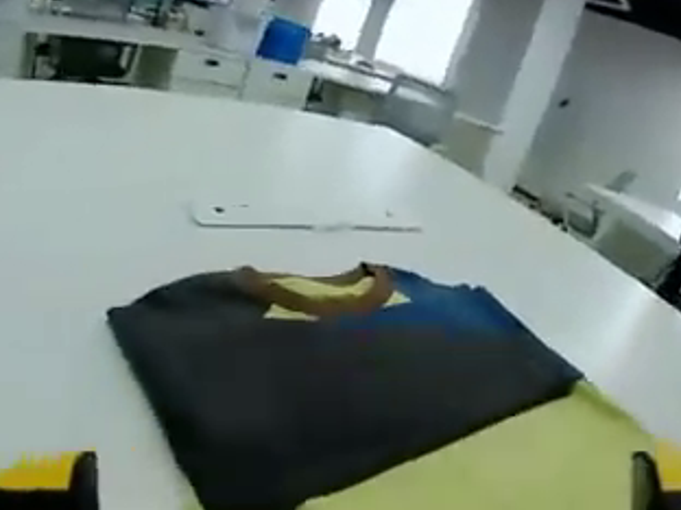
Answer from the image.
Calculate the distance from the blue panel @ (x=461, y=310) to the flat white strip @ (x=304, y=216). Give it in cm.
About 19.8 cm, straight-line.
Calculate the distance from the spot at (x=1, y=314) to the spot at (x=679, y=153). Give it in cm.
About 525.3 cm, straight-line.
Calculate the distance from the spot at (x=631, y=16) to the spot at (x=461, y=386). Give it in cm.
About 575.9 cm, straight-line.
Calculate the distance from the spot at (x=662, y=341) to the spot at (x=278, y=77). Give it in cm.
About 229.9 cm, straight-line.
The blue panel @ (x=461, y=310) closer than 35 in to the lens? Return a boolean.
true
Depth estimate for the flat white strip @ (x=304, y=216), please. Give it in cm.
That's 49.8 cm.
